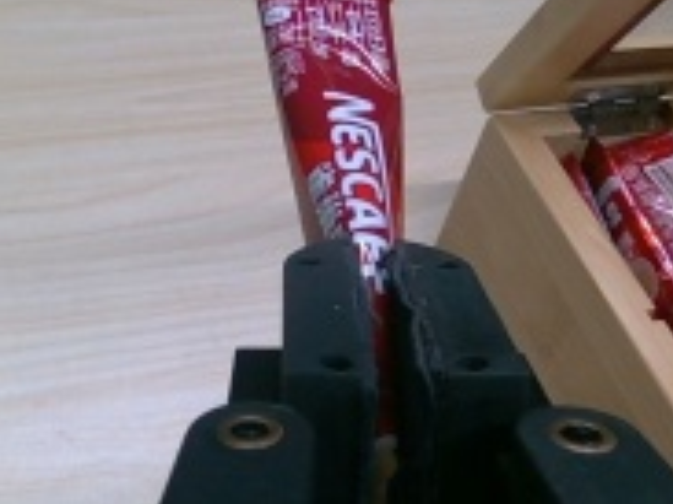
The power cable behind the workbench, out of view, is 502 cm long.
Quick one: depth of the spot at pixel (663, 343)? 20.1 cm
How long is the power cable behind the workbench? 502 cm
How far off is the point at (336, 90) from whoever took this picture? 11.3 cm
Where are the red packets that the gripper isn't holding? In the wooden box
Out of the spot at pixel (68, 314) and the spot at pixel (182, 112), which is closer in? the spot at pixel (68, 314)
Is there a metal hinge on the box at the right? Yes, there is
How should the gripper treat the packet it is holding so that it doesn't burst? Hold it gently, without squeezing too hard.
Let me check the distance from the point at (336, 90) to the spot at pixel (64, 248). 19.5 cm
